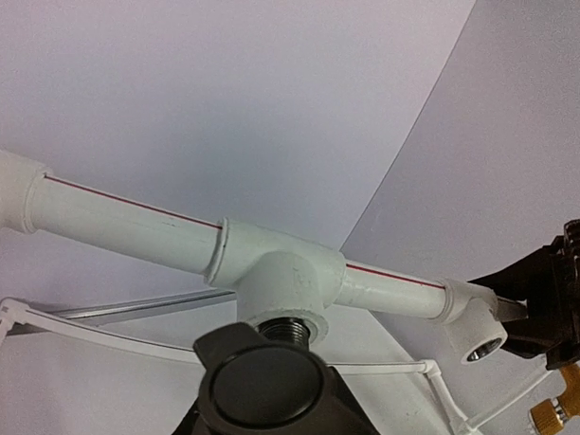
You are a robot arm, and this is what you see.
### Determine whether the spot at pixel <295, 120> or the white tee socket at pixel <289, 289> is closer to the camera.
white tee socket at pixel <289, 289>

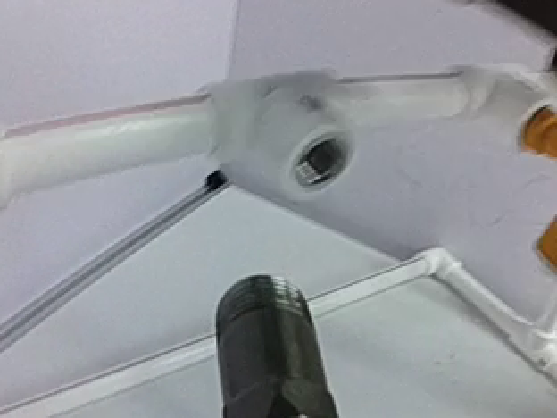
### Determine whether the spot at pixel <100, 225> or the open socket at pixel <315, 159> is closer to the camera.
open socket at pixel <315, 159>

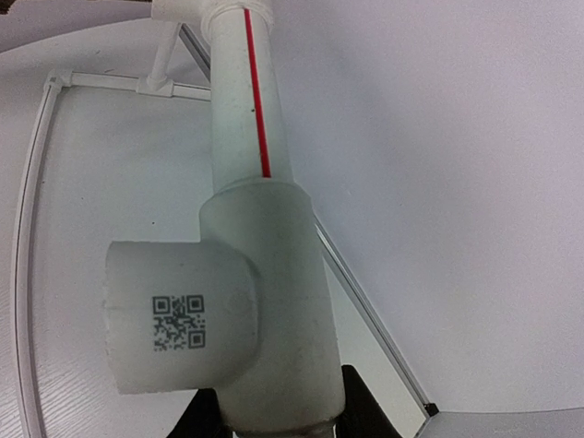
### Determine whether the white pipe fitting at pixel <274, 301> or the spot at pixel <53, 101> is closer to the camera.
white pipe fitting at pixel <274, 301>

